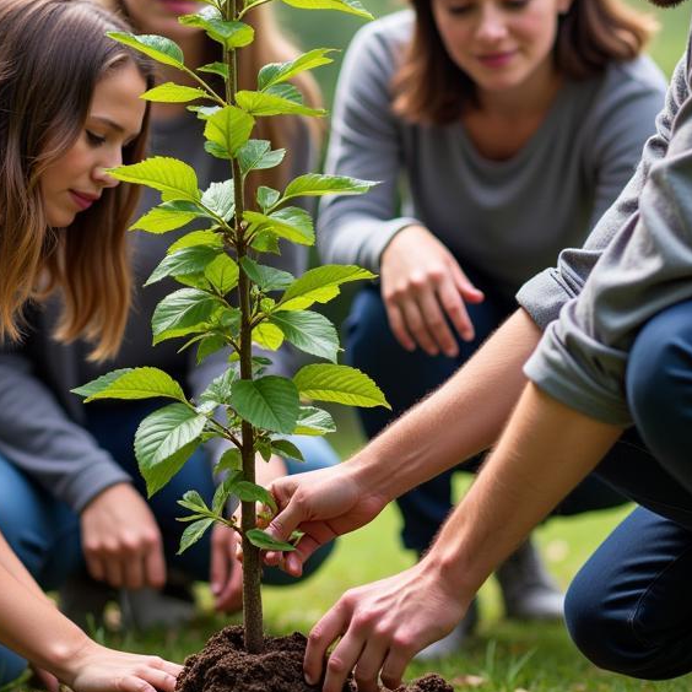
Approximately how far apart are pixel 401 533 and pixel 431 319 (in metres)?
0.87

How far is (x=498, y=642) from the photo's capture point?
4.45 metres

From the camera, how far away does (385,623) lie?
2647 mm

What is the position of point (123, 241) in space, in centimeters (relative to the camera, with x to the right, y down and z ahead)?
(-53, -25, 351)

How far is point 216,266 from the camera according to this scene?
8.99 ft

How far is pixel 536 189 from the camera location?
15.0ft

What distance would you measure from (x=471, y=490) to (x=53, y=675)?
102 cm

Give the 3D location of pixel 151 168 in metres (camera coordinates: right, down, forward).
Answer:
(-0.35, -0.32, 2.65)

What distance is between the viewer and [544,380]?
2.57 m

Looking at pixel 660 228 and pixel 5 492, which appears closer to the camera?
pixel 660 228

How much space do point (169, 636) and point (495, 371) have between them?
5.77 ft

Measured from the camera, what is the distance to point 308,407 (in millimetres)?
2807

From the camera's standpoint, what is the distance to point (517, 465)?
2572 mm

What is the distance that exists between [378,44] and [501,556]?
2459mm

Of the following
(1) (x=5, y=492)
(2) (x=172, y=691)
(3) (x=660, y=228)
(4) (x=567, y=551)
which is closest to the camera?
(3) (x=660, y=228)

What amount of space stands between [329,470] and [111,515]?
1295 mm

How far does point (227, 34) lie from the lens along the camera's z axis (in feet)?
8.60

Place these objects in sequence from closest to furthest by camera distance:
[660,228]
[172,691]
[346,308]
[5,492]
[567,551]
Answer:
[660,228]
[172,691]
[5,492]
[567,551]
[346,308]

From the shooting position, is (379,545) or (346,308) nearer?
(379,545)

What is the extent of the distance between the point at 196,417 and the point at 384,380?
5.75ft

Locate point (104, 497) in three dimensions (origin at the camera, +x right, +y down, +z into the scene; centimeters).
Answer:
(-65, 41, 407)

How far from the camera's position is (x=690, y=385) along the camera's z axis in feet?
8.01

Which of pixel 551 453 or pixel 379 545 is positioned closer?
pixel 551 453
